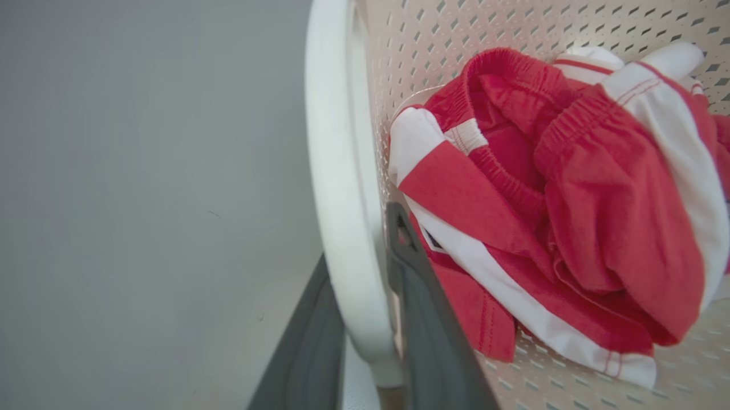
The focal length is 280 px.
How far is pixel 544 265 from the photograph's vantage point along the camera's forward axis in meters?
0.146
